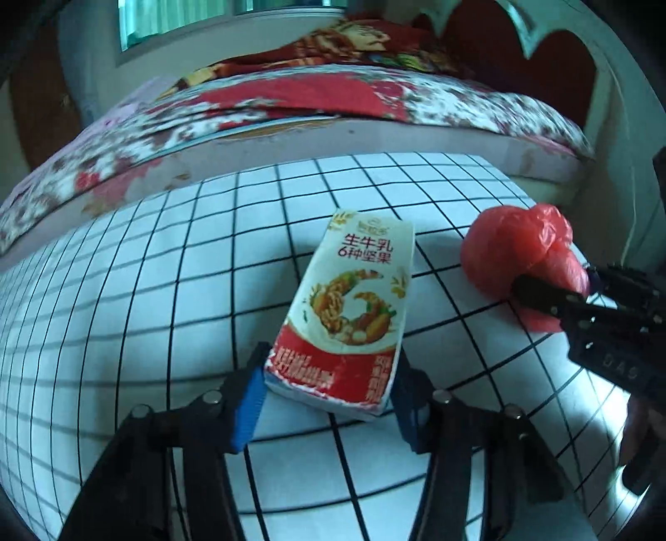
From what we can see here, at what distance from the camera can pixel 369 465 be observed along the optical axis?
0.313 ft

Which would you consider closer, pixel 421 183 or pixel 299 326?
pixel 299 326

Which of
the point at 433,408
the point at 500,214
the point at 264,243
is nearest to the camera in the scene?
the point at 433,408

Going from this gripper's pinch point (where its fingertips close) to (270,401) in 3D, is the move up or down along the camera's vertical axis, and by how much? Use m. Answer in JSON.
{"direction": "down", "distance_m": 0.024}

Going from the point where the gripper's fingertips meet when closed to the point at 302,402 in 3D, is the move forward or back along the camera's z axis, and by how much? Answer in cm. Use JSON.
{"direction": "back", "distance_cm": 2.3}

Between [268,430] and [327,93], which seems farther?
[327,93]

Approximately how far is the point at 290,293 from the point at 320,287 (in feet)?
0.148

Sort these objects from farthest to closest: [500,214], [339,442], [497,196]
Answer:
[497,196], [500,214], [339,442]

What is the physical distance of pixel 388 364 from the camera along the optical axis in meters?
0.094

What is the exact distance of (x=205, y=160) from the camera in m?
0.291

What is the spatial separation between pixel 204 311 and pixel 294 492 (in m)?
0.119

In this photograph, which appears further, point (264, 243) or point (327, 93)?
point (327, 93)

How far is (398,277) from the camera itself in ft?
0.390

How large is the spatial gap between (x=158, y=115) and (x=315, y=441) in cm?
43.8

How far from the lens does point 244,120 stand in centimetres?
27.9

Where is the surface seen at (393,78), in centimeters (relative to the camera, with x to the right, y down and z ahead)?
(11.8, -35.7, 32.3)

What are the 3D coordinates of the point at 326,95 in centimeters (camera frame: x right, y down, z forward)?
(0.2, -26.5, 28.7)

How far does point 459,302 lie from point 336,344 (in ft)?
0.314

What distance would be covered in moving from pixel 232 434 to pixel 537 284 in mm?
166

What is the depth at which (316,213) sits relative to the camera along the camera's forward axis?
0.683ft

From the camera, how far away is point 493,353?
12.4cm

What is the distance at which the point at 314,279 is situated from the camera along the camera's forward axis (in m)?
0.122

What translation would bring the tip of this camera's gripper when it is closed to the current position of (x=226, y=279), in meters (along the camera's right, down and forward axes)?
(-0.068, -0.038, 0.038)

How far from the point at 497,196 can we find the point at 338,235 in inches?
8.67

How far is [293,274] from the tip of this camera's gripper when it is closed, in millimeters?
60

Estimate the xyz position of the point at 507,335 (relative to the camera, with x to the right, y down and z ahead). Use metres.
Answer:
(0.117, 0.033, 0.130)

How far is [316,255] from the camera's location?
13.1 cm
